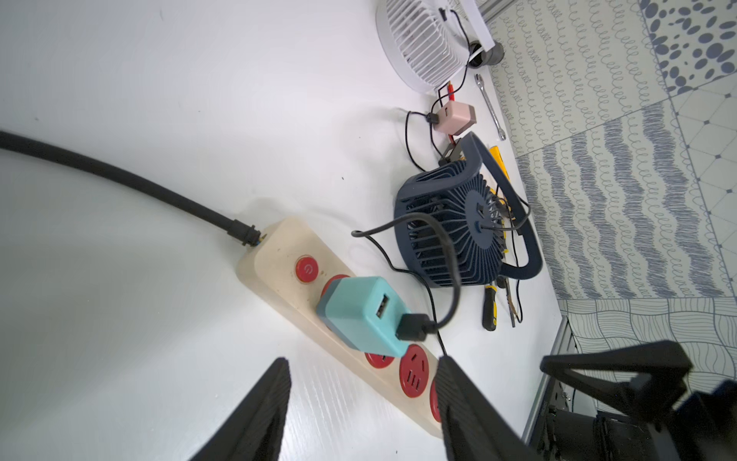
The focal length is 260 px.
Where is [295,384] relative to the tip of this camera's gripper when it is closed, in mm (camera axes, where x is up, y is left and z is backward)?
(-51, 46, -80)

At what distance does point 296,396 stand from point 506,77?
0.77m

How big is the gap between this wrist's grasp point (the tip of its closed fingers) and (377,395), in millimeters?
148

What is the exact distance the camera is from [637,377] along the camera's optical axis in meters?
0.20

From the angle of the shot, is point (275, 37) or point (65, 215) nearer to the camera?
point (65, 215)

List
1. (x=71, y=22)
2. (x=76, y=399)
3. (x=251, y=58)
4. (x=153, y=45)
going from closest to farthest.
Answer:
(x=76, y=399) < (x=71, y=22) < (x=153, y=45) < (x=251, y=58)

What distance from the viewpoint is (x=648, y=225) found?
0.52m

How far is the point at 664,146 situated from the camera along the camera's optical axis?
48.7 cm

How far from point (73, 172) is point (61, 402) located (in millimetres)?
97

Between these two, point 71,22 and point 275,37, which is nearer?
point 71,22

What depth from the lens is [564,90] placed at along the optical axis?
0.57 metres

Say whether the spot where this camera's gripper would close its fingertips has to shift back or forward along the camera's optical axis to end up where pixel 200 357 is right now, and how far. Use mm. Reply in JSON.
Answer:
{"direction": "forward", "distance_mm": 49}

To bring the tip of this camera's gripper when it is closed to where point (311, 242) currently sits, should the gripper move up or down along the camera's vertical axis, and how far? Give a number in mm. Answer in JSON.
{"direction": "up", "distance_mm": 39}

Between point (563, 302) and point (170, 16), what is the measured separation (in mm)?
848

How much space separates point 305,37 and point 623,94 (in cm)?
63.4

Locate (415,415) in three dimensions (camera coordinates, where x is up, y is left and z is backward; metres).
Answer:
(-0.148, -0.043, -0.214)

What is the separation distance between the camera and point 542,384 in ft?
1.51

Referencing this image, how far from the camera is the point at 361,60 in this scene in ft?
1.00

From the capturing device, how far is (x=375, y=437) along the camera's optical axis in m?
0.21

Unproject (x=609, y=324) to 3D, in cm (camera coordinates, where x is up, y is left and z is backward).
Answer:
(-21.3, -56.3, -59.2)

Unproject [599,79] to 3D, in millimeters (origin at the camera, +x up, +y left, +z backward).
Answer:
(281, -486, -533)

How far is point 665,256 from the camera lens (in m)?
0.51

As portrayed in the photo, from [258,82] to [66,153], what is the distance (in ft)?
0.41

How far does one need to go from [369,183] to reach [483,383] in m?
0.28

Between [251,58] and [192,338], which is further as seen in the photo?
[251,58]

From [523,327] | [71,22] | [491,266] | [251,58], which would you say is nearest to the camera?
[71,22]

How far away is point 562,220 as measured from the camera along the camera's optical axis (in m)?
0.62
